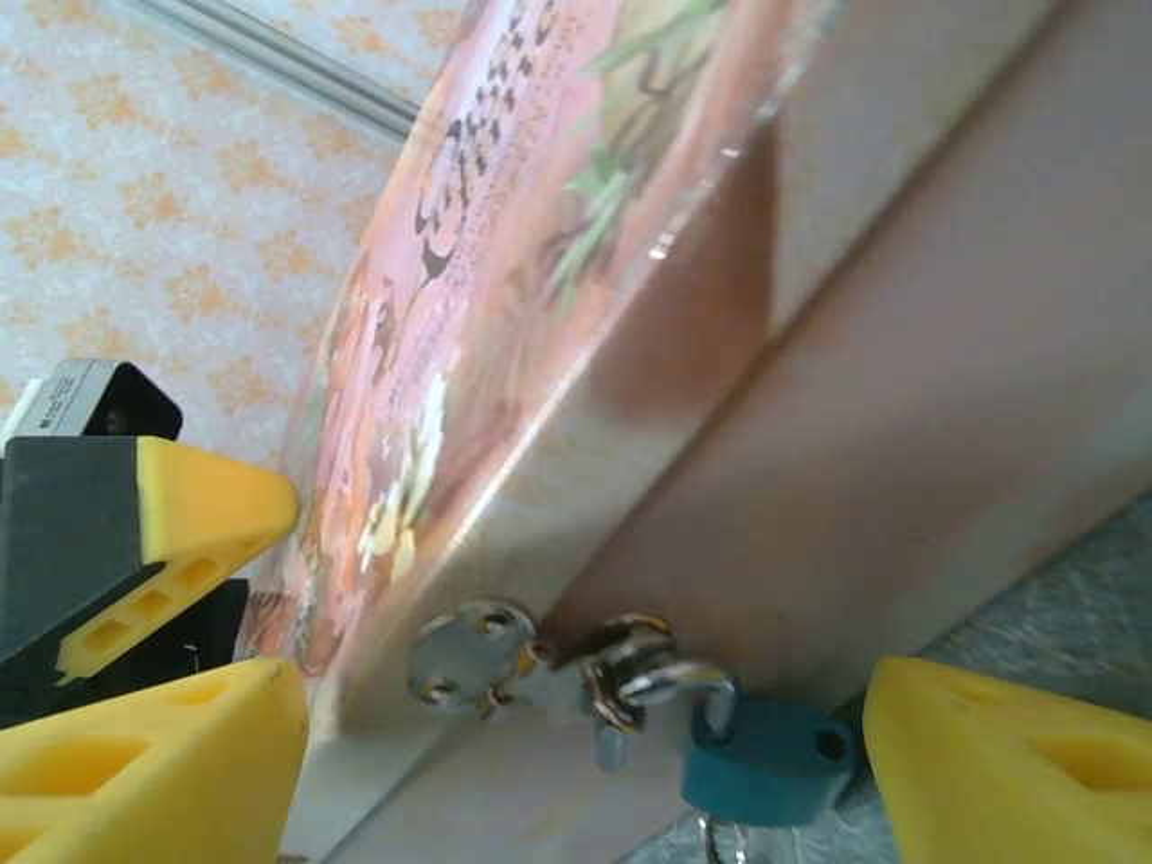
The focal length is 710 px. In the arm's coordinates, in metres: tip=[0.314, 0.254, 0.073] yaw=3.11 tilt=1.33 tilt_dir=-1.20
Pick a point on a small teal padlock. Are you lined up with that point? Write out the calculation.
Small teal padlock: pixel (765, 758)
Going straight down, the gripper lands at: (586, 690)
Error right in the image ≈ 0.001 m
Error up in the image ≈ -0.005 m
Image right, in the arm's axes = (cos(yaw), sin(yaw)) = (cos(3.11), sin(3.11)) = (-1.000, 0.032)
Image up, in the arm's axes = (-sin(yaw), cos(yaw)) = (-0.032, -1.000)
Move = error right · image right + error up · image up = 0.001 · (-1.000, 0.032) + (-0.005) · (-0.032, -1.000) = (-0.001, 0.005) m
Goal = tip + move = (0.314, 0.254) + (-0.001, 0.005) = (0.313, 0.259) m
Length of the move = √((-0.001)² + 0.005²) = 0.005 m
Lined up (within 0.02 m)? 0.005 < 0.02, so yes
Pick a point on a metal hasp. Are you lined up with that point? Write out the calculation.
Metal hasp: pixel (477, 654)
Going straight down, the gripper lands at: (586, 690)
Error right in the image ≈ -0.004 m
Error up in the image ≈ 0.004 m
Image right, in the arm's axes = (cos(yaw), sin(yaw)) = (cos(3.11), sin(3.11)) = (-1.000, 0.032)
Image up, in the arm's axes = (-sin(yaw), cos(yaw)) = (-0.032, -1.000)
Move = error right · image right + error up · image up = -0.004 · (-1.000, 0.032) + 0.004 · (-0.032, -1.000) = (0.004, -0.004) m
Goal = tip + move = (0.314, 0.254) + (0.004, -0.004) = (0.318, 0.250) m
Length of the move = √(0.004² + (-0.004)²) = 0.006 m
Lined up (within 0.02 m)? 0.006 < 0.02, so yes
